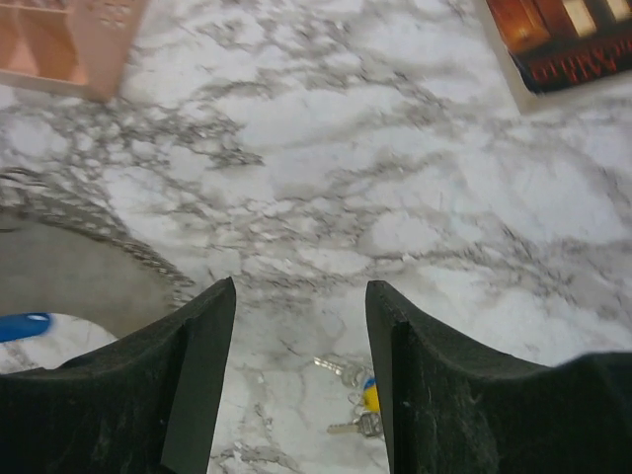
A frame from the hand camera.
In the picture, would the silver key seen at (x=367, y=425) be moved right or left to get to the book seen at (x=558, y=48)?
right
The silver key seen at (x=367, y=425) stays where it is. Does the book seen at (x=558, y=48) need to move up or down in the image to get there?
down
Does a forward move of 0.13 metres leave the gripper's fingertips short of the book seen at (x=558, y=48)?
Yes.
